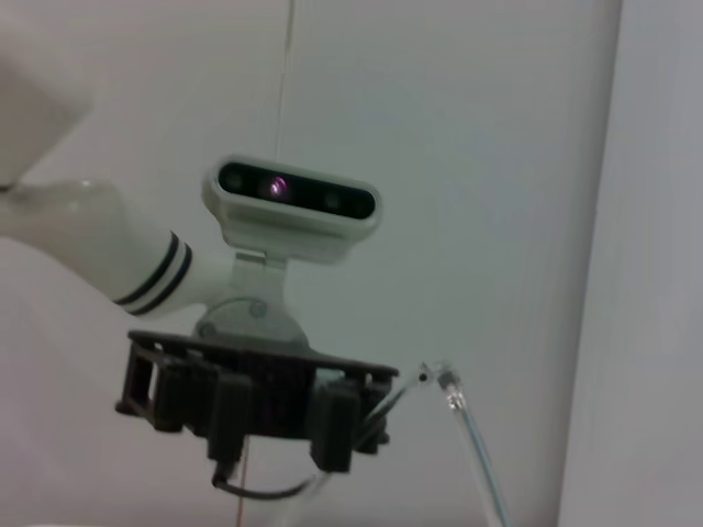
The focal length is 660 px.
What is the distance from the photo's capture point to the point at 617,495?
2.265 ft

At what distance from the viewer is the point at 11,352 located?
69.7 centimetres

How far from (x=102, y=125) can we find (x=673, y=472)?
64.7 centimetres

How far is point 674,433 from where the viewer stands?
2.005 feet

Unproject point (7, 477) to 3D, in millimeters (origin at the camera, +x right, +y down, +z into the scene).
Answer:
(-370, 223, 706)

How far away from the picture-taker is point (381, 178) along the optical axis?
0.742 m

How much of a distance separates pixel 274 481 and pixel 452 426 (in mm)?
213

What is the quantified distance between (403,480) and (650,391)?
292mm

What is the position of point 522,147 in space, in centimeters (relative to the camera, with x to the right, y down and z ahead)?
(18.8, -13.6, 76.7)

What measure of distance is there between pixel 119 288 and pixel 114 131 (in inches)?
14.41

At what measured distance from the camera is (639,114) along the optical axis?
2.353 feet

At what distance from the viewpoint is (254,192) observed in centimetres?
34.5

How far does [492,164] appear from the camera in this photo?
763 millimetres

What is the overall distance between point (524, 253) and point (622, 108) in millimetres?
194

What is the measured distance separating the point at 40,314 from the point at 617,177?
2.099ft

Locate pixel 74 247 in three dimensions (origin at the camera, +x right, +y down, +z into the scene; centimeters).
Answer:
(-15.3, -1.0, 36.0)

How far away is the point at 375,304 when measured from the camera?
2.464ft

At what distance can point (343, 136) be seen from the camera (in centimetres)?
73.3
